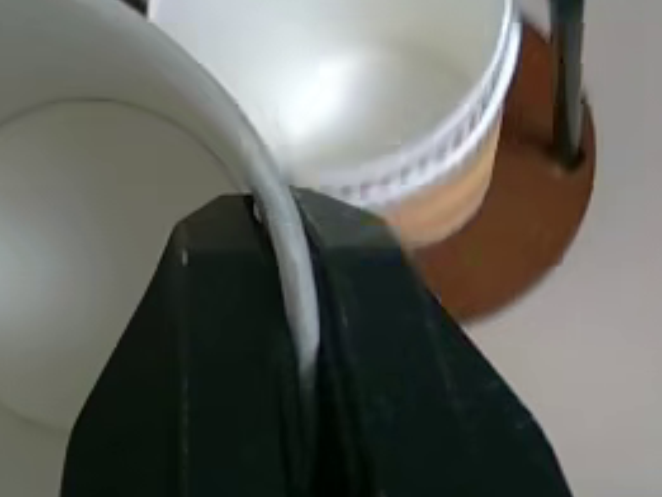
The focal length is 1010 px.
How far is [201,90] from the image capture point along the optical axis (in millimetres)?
80

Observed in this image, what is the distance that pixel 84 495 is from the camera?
62 millimetres

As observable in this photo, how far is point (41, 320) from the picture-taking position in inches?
5.49

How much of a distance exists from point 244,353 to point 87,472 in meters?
0.013

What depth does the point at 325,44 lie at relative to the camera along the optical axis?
264mm

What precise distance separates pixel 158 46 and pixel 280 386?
1.16 inches

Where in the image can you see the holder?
(566, 13)

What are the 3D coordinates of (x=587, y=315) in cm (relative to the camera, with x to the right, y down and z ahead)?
(6.7, 1.7, 28.3)

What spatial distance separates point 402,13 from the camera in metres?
0.252

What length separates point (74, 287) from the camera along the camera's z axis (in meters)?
0.137

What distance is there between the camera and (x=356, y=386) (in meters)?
0.067

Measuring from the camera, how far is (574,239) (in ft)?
0.939

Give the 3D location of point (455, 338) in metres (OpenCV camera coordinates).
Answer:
(0.008, 0.006, 0.071)
